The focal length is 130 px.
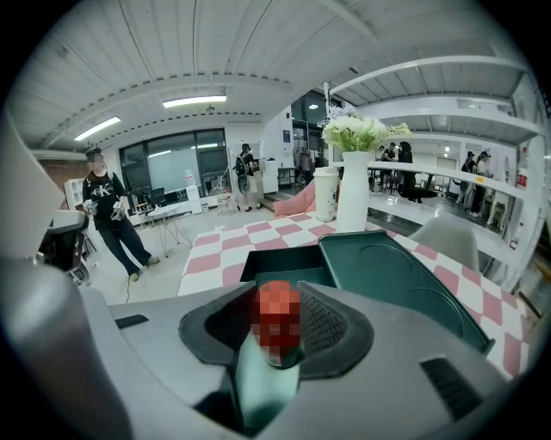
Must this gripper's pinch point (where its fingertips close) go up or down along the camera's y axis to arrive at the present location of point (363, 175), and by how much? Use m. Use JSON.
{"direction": "up", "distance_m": 0.170}

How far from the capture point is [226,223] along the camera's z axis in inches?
109.22

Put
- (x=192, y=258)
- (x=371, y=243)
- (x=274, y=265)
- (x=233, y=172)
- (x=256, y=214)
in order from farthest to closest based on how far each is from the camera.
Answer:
(x=233, y=172)
(x=256, y=214)
(x=192, y=258)
(x=274, y=265)
(x=371, y=243)

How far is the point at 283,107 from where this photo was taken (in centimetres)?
275.7

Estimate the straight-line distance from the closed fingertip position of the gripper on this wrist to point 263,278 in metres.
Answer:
0.144

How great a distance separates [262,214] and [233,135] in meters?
2.777

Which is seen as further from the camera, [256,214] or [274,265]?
[256,214]

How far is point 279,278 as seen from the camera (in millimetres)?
235

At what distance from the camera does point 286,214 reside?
4.921 ft

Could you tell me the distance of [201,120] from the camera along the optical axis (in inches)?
119.35

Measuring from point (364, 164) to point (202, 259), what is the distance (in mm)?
491

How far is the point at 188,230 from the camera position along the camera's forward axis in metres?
2.484

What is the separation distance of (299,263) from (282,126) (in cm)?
519.9

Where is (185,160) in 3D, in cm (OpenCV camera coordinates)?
(-288.3, -185.7, 338.9)

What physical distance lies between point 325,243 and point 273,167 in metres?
4.077

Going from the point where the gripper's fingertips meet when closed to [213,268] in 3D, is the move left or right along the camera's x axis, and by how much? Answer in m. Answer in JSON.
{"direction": "left", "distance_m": 0.140}

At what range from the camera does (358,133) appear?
0.237 m

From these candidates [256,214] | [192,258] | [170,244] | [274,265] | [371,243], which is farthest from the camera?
[256,214]

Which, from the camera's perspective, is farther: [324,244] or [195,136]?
[195,136]

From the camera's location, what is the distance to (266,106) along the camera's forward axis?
309.2 cm

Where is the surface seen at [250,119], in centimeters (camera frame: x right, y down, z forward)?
(-88.3, -323.9, 358.5)

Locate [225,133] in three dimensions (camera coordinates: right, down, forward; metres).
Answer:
(-1.632, -2.687, 3.486)

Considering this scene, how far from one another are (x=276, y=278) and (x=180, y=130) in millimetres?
4810

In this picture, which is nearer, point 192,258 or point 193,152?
point 192,258

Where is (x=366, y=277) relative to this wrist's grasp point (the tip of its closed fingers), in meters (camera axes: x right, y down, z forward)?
(0.117, 0.019, 0.028)

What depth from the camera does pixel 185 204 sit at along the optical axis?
134.51 inches

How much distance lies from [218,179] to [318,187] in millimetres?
4285
